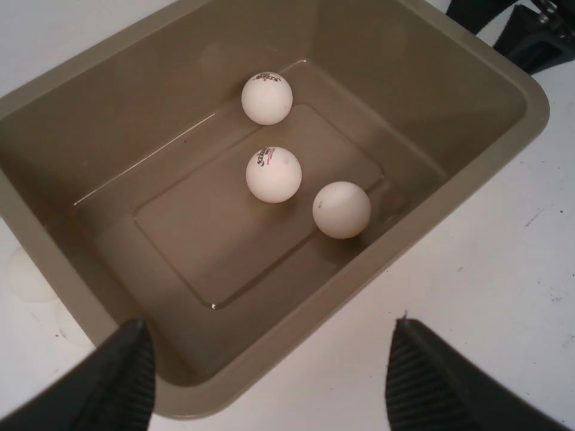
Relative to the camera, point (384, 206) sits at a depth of 40.2 cm.
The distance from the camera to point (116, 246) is 37.2 cm.
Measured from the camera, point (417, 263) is 38.4 cm away.
